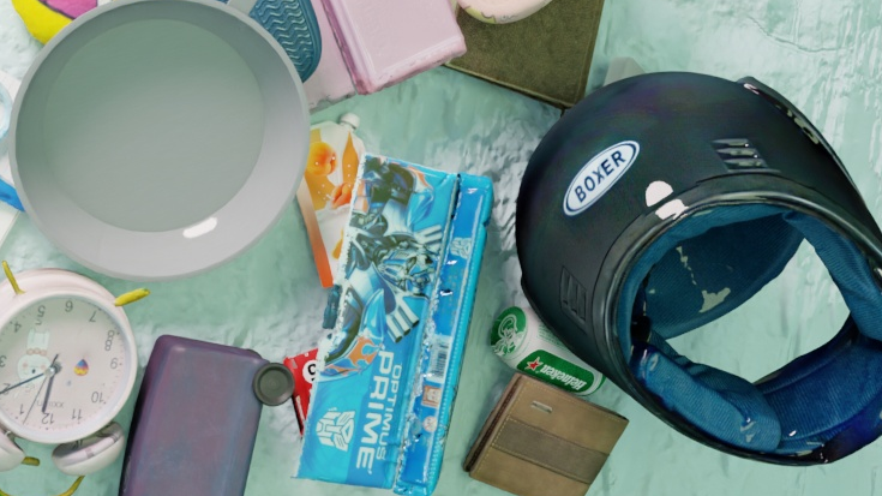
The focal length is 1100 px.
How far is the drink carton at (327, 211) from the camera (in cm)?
84.3
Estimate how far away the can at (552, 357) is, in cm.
92.1
